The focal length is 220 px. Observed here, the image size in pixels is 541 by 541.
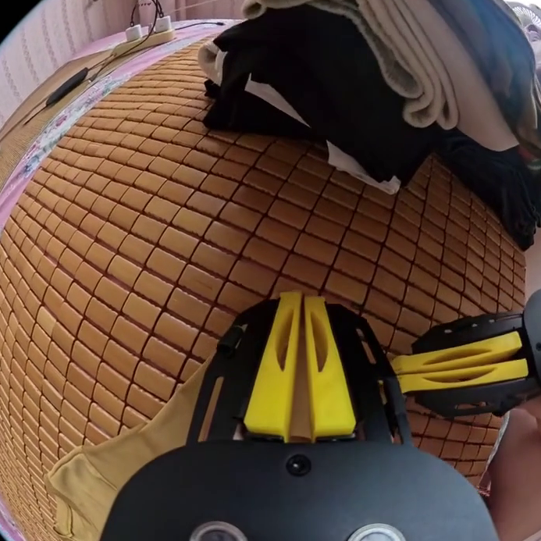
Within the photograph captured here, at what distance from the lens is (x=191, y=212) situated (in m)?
0.21

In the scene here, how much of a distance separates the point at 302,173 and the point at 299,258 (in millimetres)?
100

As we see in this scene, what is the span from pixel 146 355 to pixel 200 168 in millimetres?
197

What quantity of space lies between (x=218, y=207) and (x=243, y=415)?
19.5cm

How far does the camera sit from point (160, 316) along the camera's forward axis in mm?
184

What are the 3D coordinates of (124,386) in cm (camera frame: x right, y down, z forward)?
(-13.9, 9.9, 16.3)

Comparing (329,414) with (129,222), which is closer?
(329,414)

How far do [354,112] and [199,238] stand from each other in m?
0.18

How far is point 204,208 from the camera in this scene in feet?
0.71

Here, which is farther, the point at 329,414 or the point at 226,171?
the point at 226,171

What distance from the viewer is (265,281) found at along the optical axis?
0.20 metres

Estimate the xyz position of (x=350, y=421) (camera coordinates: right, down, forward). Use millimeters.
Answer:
(23, 46, 54)

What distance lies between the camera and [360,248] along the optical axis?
0.20m

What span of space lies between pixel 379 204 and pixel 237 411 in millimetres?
240

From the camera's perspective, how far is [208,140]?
9.64 inches

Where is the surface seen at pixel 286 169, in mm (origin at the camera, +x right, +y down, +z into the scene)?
(14, -113, 232)

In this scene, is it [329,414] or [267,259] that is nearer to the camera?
[329,414]

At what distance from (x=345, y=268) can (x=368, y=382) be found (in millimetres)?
144

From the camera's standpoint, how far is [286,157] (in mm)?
238

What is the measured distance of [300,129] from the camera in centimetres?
23.6

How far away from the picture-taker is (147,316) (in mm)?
183
